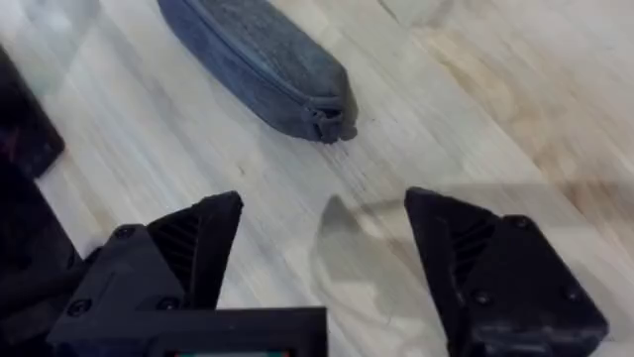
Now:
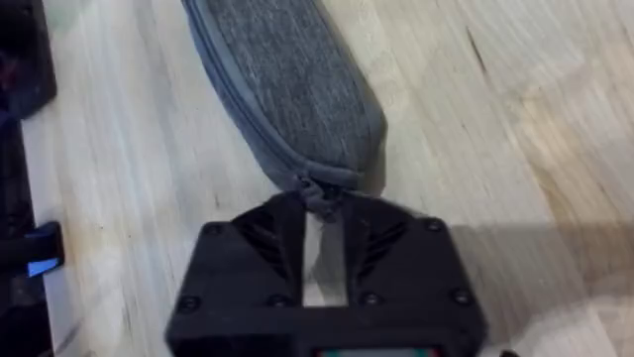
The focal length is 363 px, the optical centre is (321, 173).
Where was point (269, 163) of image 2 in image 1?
[285, 109]
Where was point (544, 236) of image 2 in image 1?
[461, 100]
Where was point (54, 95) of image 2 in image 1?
[63, 148]
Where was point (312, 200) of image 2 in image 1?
[322, 121]
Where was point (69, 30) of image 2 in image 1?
[60, 90]
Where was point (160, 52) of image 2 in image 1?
[154, 80]
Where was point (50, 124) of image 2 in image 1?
[67, 172]
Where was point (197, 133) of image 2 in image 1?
[208, 128]
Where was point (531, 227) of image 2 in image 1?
[452, 98]
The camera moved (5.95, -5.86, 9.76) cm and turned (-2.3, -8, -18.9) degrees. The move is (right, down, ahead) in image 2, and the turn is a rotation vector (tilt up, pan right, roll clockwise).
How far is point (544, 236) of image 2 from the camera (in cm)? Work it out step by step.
Match in image 1: (461, 100)
Lens distortion: small
With the camera's turn undone = (461, 100) rotated by (2.3, 8, 18.9) degrees = (544, 141)
Shift in y = 141 - 236 = -95 px
Pixels from centre = 141 - 173 = -32 px
Depth = (focal length × move down - pixels from centre × move ahead) / shift = (363 × (-5.86) - (-32) × 9.76) / (-95) = (-2127.18 - (-312.32)) / (-95) = -1814.86 / (-95) = 19.1 cm
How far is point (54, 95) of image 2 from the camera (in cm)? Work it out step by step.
Match in image 1: (63, 148)
Lens distortion: small
With the camera's turn undone = (63, 148) rotated by (2.3, 8, 18.9) degrees = (152, 68)
Shift in x = 152 - 54 = 98 px
Pixels from centre = 152 - 321 = -169 px
Depth = (focal length × move right - pixels from centre × move ahead) / shift = (363 × 5.95 - (-169) × 9.76) / 98 = (2159.85 - (-1649.44)) / 98 = 3809.29 / 98 = 38.9 cm
